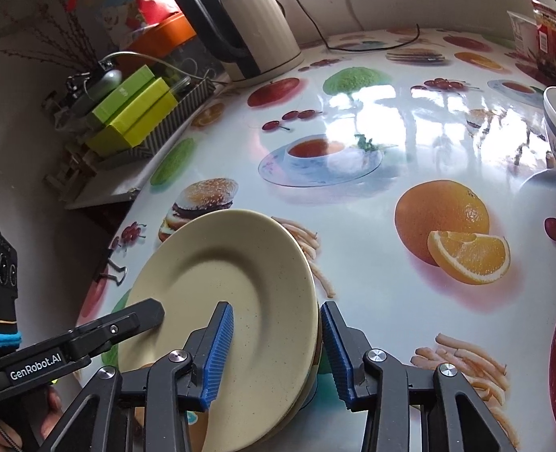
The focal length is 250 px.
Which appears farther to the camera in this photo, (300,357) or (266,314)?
(266,314)

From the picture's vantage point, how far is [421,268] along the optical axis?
0.119m

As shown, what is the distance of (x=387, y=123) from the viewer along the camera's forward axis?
19.4 centimetres

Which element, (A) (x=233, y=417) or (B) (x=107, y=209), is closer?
(A) (x=233, y=417)

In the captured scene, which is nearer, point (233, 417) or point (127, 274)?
point (233, 417)

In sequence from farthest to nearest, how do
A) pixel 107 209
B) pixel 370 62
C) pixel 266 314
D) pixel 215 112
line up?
pixel 107 209, pixel 215 112, pixel 370 62, pixel 266 314

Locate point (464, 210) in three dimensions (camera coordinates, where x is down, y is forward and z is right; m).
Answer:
(-0.012, 0.124, 0.118)

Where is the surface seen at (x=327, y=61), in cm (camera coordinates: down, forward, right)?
(-27.0, 33.5, 8.1)

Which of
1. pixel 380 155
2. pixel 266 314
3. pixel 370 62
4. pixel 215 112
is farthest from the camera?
pixel 215 112

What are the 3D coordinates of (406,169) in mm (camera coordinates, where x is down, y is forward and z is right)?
(-42, 159, 93)

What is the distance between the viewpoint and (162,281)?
0.160 m

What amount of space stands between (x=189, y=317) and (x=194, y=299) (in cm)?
1.2

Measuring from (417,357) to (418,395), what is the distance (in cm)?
4.4

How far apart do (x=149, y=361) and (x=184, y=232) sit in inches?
3.66

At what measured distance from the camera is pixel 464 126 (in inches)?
6.19

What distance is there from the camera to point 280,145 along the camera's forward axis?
0.235m

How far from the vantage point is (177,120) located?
42.1 cm

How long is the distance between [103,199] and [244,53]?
40.9 centimetres

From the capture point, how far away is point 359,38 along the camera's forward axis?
37.9 centimetres

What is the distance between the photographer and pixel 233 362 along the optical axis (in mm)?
108

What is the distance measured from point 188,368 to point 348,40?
0.563 meters

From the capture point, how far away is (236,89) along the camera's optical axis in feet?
1.331

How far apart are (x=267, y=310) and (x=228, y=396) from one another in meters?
0.047
